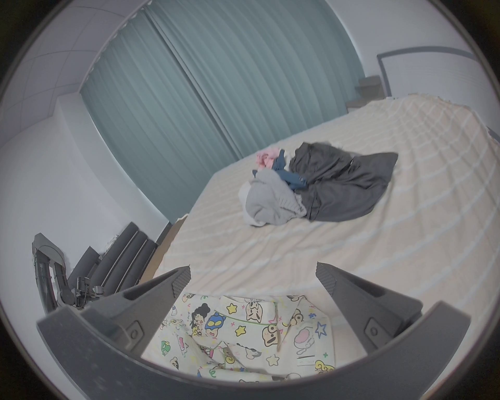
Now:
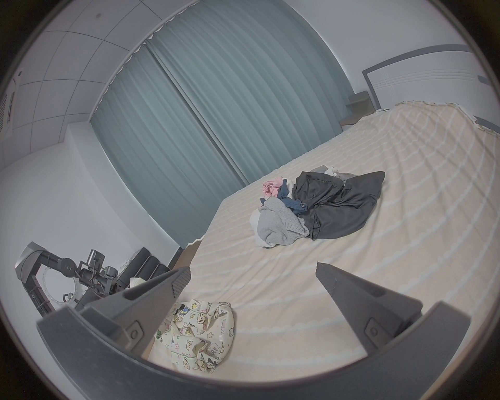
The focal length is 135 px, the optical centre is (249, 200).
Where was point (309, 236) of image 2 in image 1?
[306, 216]
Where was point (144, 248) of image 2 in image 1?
[132, 223]
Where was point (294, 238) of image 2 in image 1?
[288, 217]
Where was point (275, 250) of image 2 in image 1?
[265, 230]
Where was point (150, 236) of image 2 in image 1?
[139, 211]
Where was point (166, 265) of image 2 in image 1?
[155, 240]
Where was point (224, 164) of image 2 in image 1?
[217, 136]
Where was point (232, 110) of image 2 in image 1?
[230, 78]
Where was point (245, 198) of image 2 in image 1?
[237, 172]
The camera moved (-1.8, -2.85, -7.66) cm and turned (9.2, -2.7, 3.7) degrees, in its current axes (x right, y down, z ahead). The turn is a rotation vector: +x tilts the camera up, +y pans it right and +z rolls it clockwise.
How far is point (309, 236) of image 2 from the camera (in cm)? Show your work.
Same point in image 1: (306, 216)
Lens distortion: small
Corrected for the turn = (306, 216) rotated by (-9.2, 2.7, -3.7) degrees = (317, 235)
Shift in x = 317 − 309 = 8 px, too small to triangulate
Depth by eye ≈ 41.5 cm
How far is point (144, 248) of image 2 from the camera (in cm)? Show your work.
Same point in image 1: (132, 223)
Lens distortion: too large to triangulate
Depth by eye ≈ 158.0 cm
